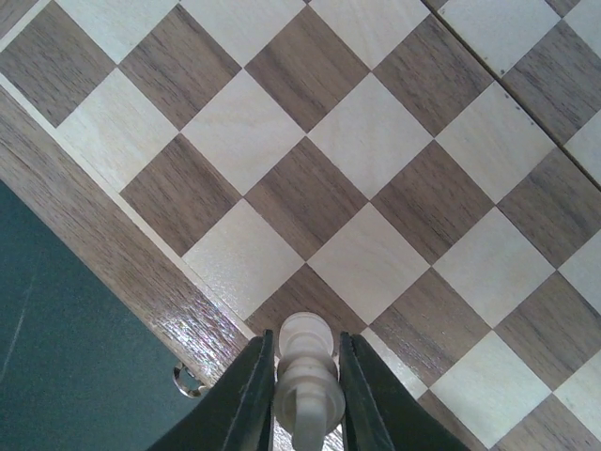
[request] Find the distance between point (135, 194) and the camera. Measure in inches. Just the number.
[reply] 4.9
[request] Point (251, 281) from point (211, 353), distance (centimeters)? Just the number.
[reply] 2.9
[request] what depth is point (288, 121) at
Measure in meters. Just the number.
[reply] 0.123
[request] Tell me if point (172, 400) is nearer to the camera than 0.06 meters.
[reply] no
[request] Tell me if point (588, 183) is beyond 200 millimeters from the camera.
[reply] no
